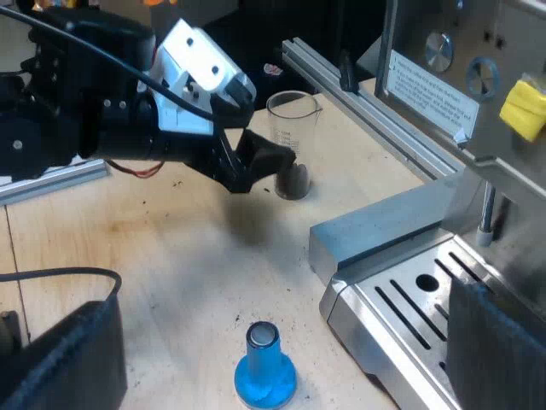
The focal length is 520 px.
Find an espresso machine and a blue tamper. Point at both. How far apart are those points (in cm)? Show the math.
Espresso machine: pixel (461, 77), depth ≈ 25.8 cm
Blue tamper: pixel (264, 367), depth ≈ 38.8 cm
Difference across the image ≈ 20.7 cm
Depth difference = 38.8 - 25.8 = 13.0 cm
Distance = sqrt(difference across the image^2 + depth difference^2) = sqrt(20.7^2 + 13.0^2) = 24.4 cm
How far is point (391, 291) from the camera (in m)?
0.43
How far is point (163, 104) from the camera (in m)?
0.41
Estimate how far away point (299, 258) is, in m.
0.53
